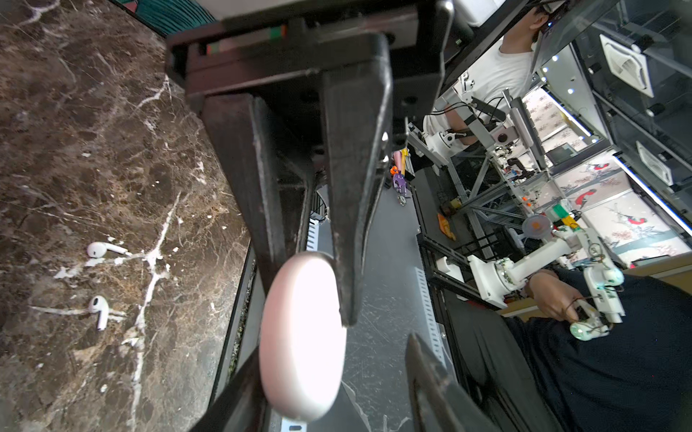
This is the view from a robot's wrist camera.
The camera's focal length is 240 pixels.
Compute the depth of the spot at 216,28 in camera coordinates. [metres] Leave out the unit. 0.085
Compute the depth of the case at 303,337 in camera coordinates. [metres] Leave out the unit. 0.071
Compute the depth of the spot at 182,322 in camera coordinates. [metres] Leave out the unit. 0.294
Compute the depth of the spot at 340,201 in camera coordinates. [metres] Leave out the unit. 0.079
Compute the depth of the spot at 123,201 in camera coordinates. [metres] Leave out the unit. 0.315
Compute the depth of the spot at 540,260 in camera coordinates. [metres] Leave out the unit. 0.837
